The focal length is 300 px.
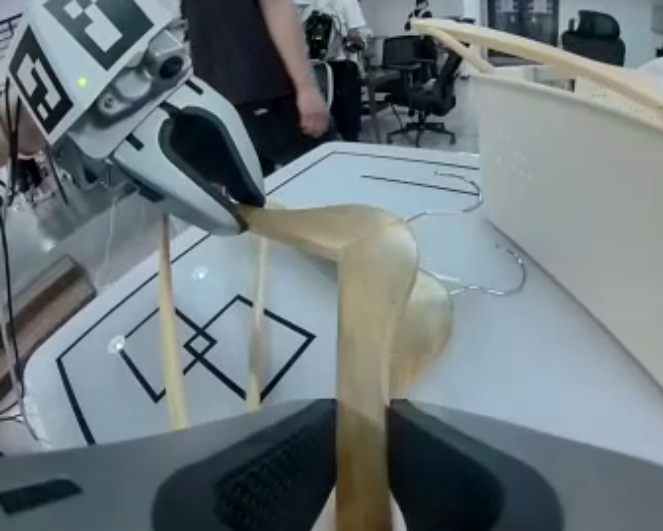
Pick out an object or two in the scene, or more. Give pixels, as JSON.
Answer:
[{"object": "wooden hanger", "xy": [373, 283]}]

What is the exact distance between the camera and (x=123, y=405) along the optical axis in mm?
215

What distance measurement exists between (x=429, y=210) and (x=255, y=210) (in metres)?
0.201

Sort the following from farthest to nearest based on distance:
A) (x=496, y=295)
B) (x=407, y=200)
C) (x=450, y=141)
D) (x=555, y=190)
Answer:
(x=450, y=141), (x=407, y=200), (x=496, y=295), (x=555, y=190)

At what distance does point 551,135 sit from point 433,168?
0.260m

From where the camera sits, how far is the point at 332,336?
0.227 metres

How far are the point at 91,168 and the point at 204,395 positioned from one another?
0.591 feet

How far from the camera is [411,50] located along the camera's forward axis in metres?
3.023

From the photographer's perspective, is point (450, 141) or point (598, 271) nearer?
point (598, 271)

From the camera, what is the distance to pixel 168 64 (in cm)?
17.7

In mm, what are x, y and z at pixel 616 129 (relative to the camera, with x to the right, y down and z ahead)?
(149, -72, 109)

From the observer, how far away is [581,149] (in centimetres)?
13.9

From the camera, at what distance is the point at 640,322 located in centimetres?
13.0

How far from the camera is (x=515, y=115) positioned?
0.185m

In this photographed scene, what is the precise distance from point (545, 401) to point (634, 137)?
6.38 inches

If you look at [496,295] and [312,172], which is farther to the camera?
[312,172]

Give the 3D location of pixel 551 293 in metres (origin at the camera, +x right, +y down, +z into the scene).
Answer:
(0.179, 0.024, 0.207)

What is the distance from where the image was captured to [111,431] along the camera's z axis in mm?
197
